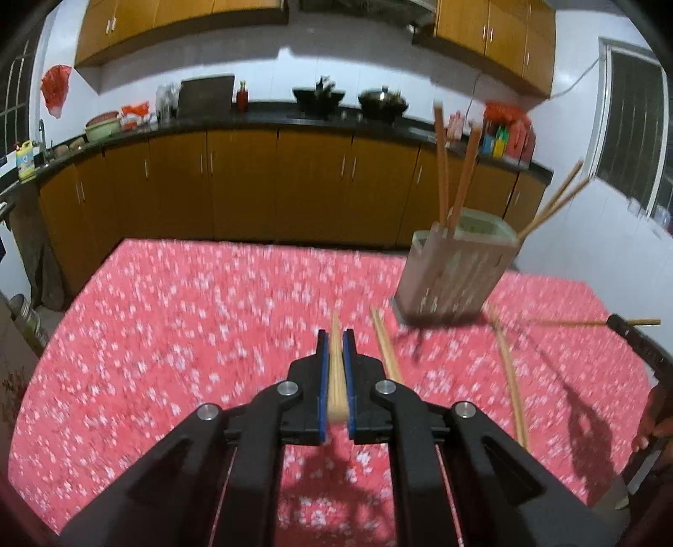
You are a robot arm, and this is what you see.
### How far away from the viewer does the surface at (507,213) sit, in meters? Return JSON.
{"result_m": 1.516}

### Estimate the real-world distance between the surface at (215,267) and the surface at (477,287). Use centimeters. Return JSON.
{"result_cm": 36.8}

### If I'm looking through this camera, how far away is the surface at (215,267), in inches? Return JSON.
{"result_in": 14.2}

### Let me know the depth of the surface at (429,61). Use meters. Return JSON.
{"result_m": 1.318}

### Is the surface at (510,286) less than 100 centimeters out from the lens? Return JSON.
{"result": true}

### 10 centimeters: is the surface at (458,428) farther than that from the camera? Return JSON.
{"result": false}

